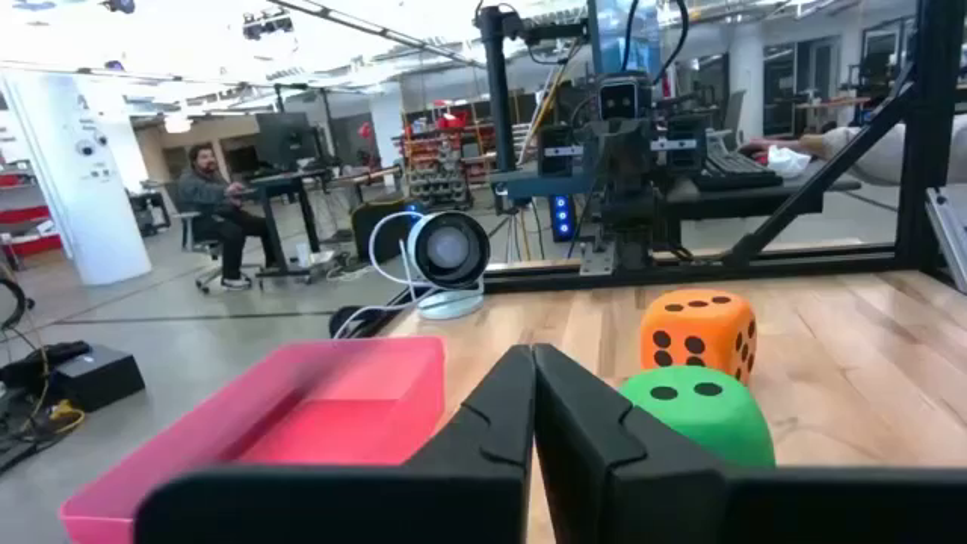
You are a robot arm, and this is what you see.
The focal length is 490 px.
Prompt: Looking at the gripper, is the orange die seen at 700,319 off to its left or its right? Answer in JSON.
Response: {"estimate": "right"}

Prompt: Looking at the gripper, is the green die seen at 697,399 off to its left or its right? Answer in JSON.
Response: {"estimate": "right"}

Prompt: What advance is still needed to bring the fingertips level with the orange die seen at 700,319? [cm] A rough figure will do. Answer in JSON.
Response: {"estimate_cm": 27}

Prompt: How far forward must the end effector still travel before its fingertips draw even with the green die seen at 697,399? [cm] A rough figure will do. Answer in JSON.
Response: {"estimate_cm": 16}

